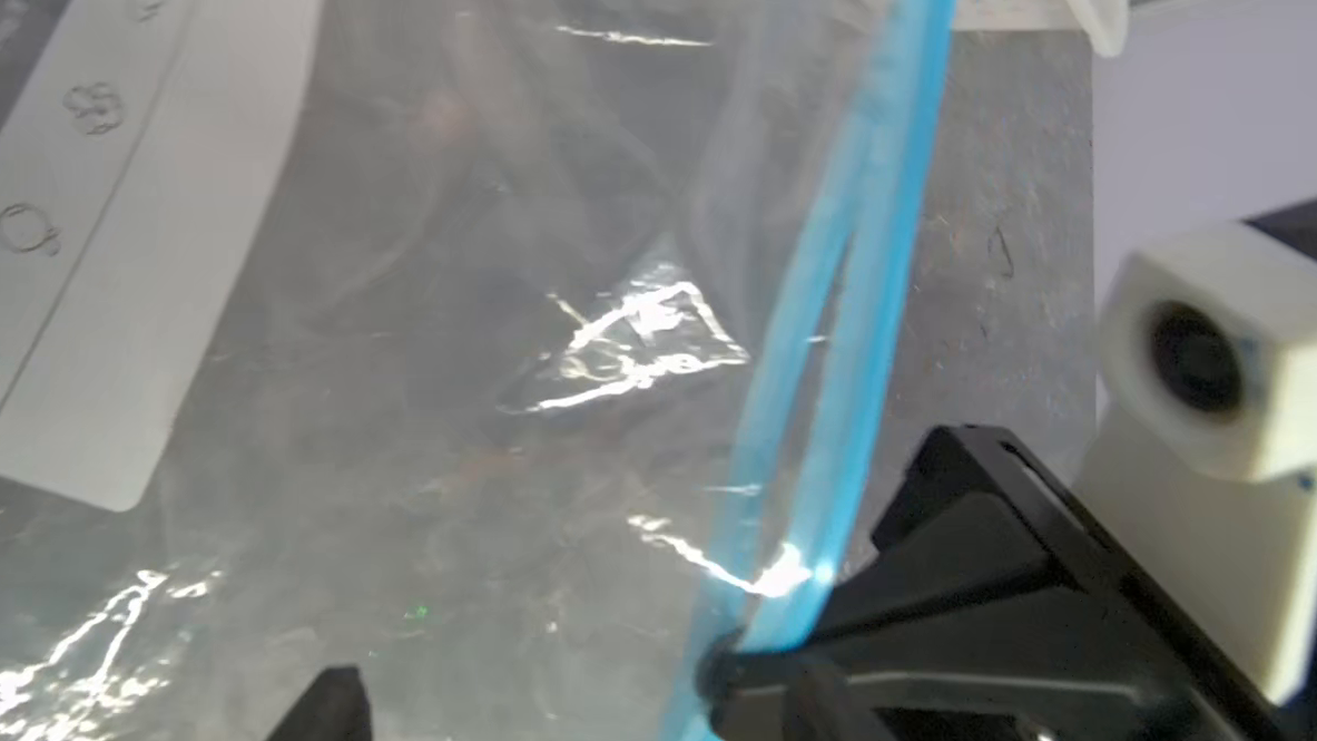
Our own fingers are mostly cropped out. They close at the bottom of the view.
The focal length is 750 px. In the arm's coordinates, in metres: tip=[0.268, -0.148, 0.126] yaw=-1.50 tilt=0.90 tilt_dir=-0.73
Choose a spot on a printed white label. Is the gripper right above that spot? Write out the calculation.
Printed white label: pixel (32, 361)
Spot straight below the gripper: (224, 556)
Gap right in the image ≈ -0.041 m
Gap up in the image ≈ 0.043 m
Image right, in the arm's axes = (cos(yaw), sin(yaw)) = (cos(-1.50), sin(-1.50)) = (0.071, -0.997)
Image up, in the arm's axes = (-sin(yaw), cos(yaw)) = (0.997, 0.071)
Move = gap right × image right + gap up × image up = -0.041 × (0.071, -0.997) + 0.043 × (0.997, 0.071) = (0.040, 0.044) m
Target = tip + move = (0.268, -0.148) + (0.040, 0.044) = (0.308, -0.104) m
Length of the move = √(0.040² + 0.044²) = 0.059 m
Lined up (within 0.02 m)? 0.059 ≥ 0.02, so no
